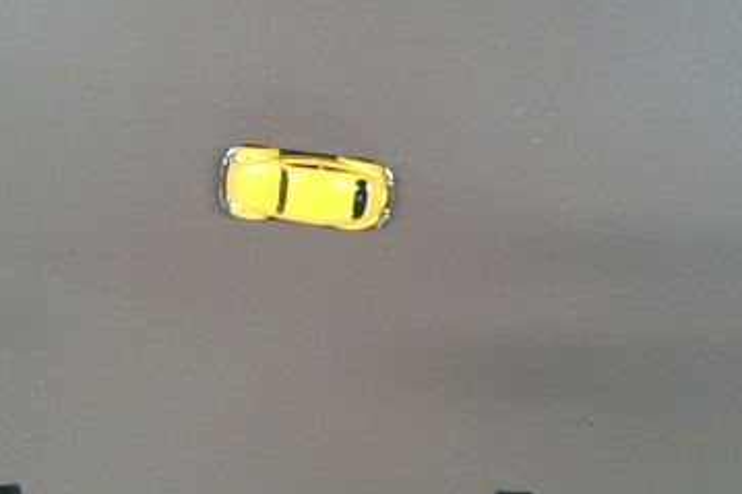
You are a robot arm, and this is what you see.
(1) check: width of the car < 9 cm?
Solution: Yep
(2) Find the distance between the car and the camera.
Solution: Approximately 51 cm
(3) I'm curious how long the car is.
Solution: Approximately 11 cm
